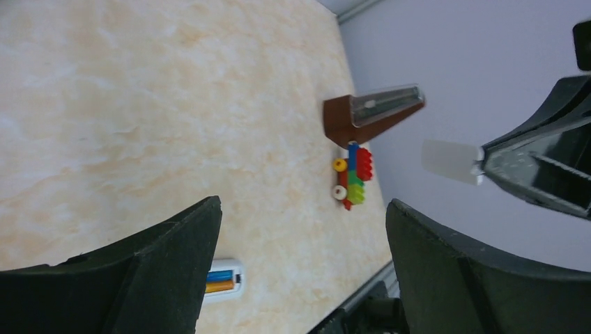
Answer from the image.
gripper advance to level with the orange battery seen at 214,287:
0.029 metres
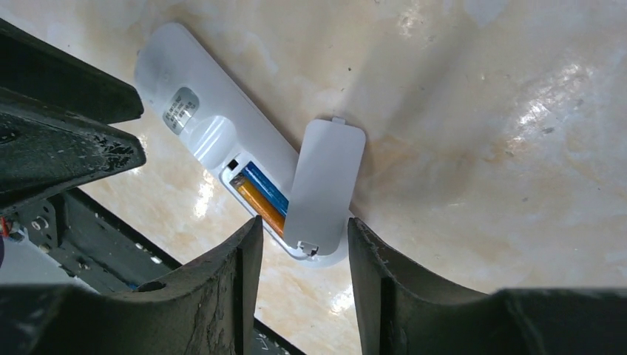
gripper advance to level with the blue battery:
0.020 metres
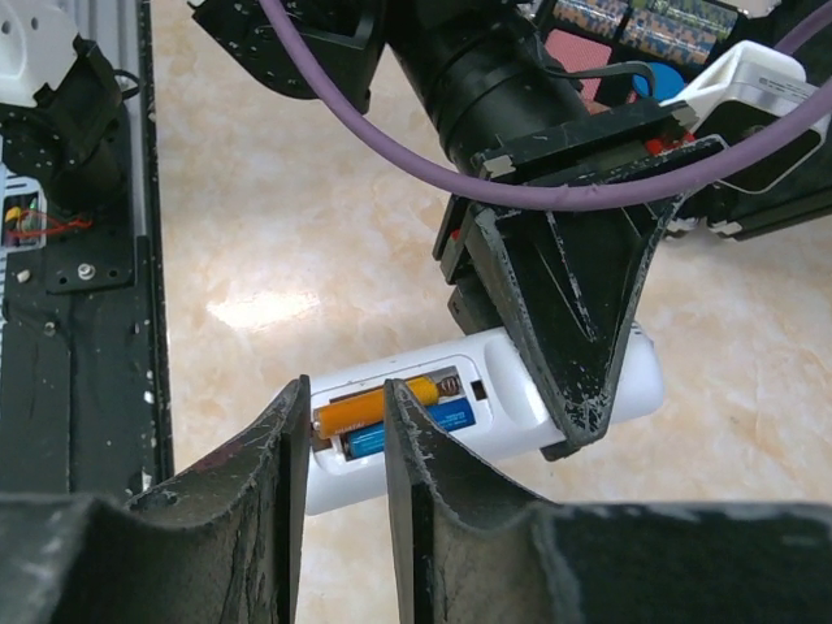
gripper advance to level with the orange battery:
0.014 metres
